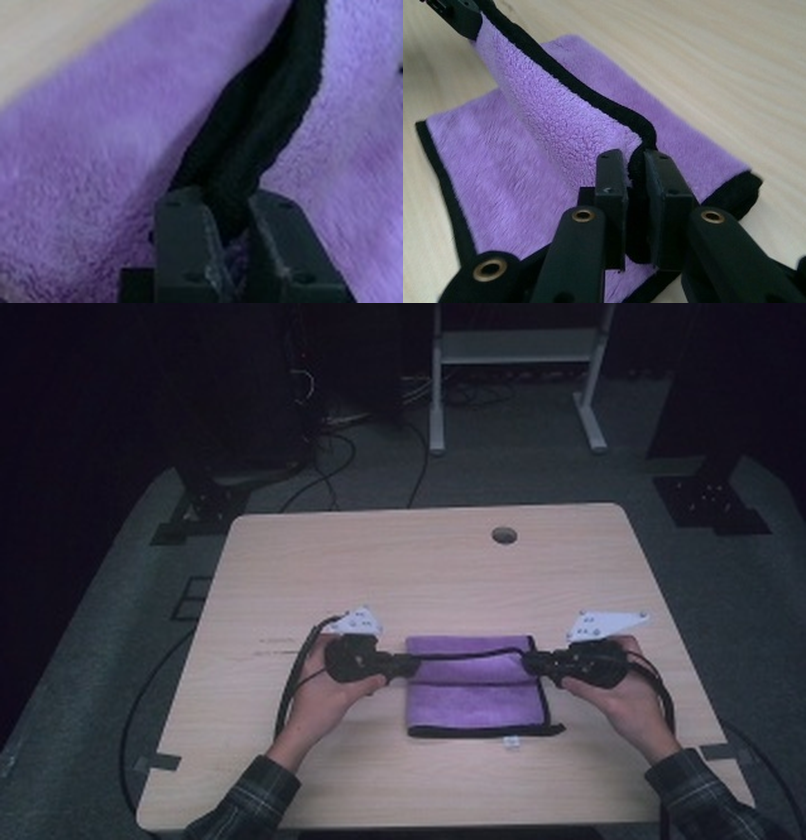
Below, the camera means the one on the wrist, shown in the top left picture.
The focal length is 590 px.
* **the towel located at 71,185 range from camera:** 6 in
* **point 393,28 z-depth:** 8 in
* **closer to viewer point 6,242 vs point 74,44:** point 6,242
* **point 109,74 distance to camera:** 8 in
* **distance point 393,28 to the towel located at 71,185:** 5 in
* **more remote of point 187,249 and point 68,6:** point 68,6
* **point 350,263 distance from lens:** 8 in
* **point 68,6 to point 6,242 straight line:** 6 in
